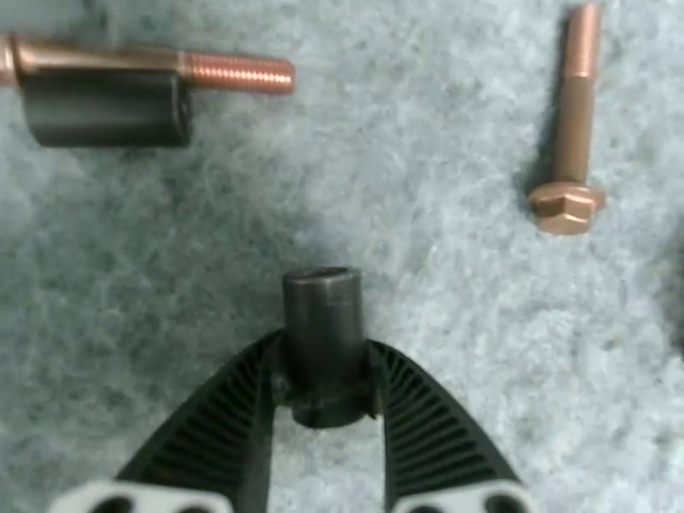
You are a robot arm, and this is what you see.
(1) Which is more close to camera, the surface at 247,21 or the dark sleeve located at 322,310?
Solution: the dark sleeve located at 322,310
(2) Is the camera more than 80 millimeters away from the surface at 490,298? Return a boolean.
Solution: true
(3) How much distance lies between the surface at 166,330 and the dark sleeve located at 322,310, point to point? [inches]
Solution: 1.8 inches
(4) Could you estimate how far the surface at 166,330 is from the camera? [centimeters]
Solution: 12.2 centimeters
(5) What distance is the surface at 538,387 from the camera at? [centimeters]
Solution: 14.0 centimeters
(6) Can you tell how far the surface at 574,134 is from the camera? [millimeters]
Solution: 144 millimeters
